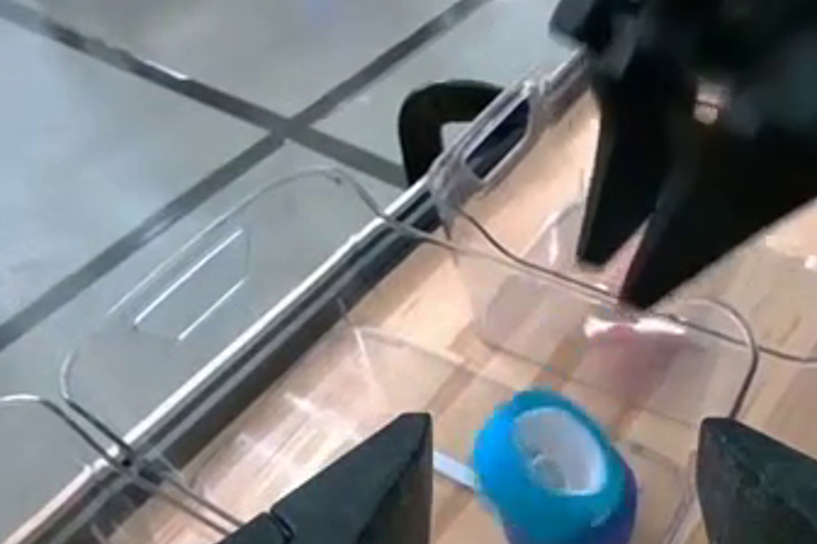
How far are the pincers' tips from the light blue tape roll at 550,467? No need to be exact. 0.23 m
